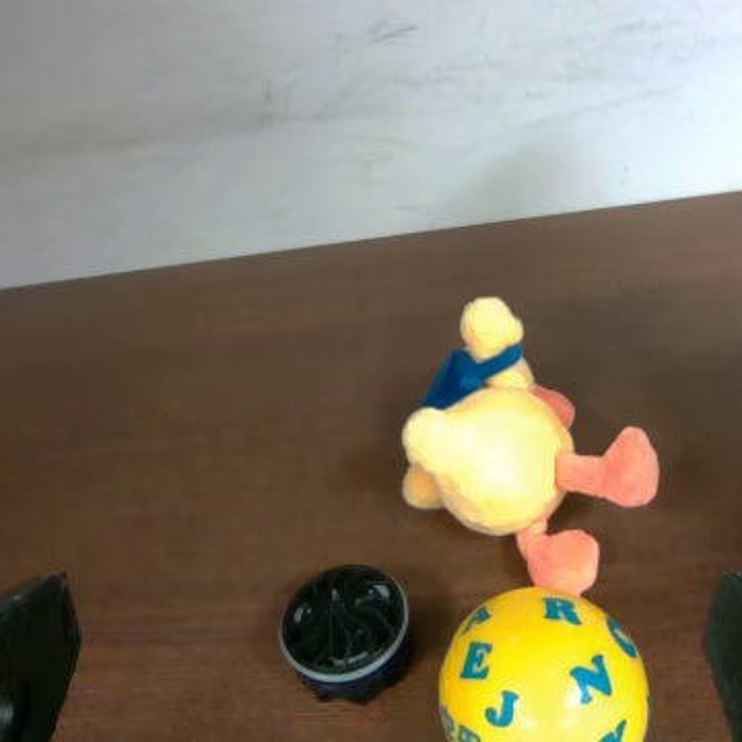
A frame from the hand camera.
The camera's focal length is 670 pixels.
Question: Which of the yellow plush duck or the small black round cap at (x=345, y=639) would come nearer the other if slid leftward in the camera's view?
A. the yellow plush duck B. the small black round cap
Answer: A

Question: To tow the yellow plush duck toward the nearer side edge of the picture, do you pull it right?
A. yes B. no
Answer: A

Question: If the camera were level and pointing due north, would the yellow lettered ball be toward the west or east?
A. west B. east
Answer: B

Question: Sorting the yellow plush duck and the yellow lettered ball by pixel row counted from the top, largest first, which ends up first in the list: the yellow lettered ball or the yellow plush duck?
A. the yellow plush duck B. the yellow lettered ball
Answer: B

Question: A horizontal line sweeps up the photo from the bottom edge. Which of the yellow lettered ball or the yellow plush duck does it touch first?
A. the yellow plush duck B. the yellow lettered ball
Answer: B

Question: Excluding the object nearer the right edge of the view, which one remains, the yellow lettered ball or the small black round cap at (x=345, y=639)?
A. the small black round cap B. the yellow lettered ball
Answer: A

